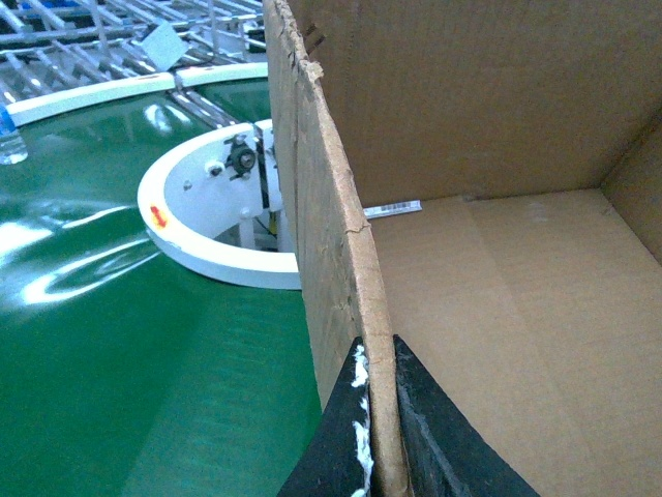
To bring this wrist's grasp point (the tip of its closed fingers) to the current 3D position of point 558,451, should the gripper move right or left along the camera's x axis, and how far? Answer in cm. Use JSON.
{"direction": "right", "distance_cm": 12.2}

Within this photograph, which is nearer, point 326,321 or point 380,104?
point 326,321

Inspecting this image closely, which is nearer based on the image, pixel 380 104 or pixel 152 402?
pixel 380 104

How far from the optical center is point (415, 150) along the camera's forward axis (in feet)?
1.04

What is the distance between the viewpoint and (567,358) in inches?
11.42

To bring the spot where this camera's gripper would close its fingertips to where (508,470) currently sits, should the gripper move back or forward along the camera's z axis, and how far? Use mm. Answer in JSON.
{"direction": "back", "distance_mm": 37}

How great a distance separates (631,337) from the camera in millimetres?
306

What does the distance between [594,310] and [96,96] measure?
1235 mm

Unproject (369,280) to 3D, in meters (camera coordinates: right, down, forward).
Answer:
(0.006, 0.005, 0.093)

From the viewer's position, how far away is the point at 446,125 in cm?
30.0

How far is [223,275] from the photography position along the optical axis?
0.58 m

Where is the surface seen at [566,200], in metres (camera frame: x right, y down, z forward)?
(0.210, -0.053, 0.389)

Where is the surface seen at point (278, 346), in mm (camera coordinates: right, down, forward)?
(-78, 112, 521)

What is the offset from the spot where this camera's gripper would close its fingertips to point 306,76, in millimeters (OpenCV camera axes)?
(-20, -82, 36)

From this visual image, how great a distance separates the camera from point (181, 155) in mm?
817

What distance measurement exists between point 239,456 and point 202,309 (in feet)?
0.68

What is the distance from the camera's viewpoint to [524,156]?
0.34 metres

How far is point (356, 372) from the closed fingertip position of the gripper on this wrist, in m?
0.02

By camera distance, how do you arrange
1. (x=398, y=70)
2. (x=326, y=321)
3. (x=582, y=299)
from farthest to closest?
(x=582, y=299) → (x=398, y=70) → (x=326, y=321)

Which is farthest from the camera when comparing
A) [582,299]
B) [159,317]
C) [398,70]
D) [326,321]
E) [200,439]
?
[159,317]

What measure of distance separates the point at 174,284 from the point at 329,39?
460mm

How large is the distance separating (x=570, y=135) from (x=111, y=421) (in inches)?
20.05

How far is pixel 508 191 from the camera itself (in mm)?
378

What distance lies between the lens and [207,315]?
0.55 m

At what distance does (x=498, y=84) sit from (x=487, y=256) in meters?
0.13

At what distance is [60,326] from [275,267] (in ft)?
0.94
